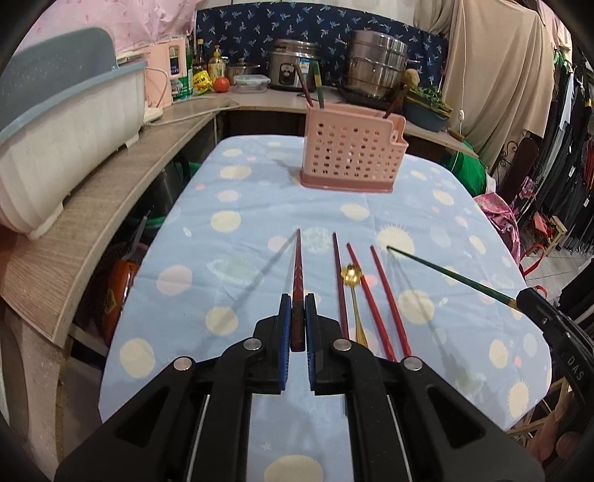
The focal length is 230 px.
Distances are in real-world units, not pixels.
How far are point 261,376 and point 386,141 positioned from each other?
0.383 metres

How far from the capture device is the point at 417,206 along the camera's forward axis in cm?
39.8

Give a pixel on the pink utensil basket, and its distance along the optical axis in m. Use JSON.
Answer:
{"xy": [351, 156], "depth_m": 0.360}

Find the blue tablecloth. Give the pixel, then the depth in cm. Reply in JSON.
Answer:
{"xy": [241, 208], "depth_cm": 34.6}

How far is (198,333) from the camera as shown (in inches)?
8.20

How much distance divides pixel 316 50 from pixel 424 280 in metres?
1.044

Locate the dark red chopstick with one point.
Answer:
[297,274]

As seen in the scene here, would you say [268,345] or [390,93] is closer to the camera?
[268,345]

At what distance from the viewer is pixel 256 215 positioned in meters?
0.339

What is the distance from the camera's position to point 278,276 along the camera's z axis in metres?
0.269

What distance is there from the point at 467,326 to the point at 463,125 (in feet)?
4.714

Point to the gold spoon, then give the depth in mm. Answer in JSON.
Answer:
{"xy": [353, 282], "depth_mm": 266}

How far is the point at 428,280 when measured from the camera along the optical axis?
28.1 cm

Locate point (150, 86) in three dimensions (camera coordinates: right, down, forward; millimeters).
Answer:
(-452, -474, 470)

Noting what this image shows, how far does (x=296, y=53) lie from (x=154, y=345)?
108.4 cm

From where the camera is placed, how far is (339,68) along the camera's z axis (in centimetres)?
102.3

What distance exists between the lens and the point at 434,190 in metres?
0.459

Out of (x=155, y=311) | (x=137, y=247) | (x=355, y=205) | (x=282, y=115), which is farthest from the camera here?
(x=282, y=115)

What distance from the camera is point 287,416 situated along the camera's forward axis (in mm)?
162

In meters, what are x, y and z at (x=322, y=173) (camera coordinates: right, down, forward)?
(0.043, -0.117, 0.387)

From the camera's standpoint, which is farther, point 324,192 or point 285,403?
point 324,192
